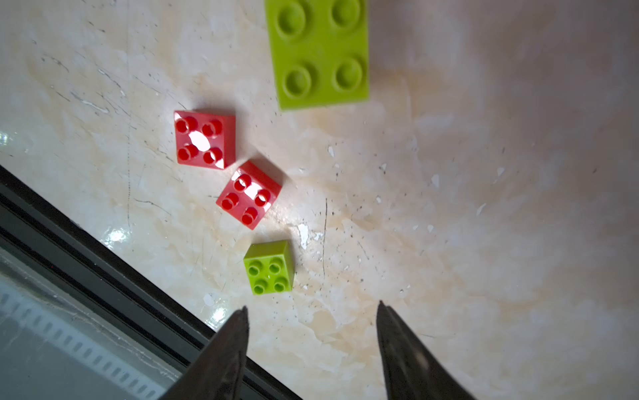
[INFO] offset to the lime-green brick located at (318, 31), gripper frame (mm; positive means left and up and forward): [-2, 101, 39]
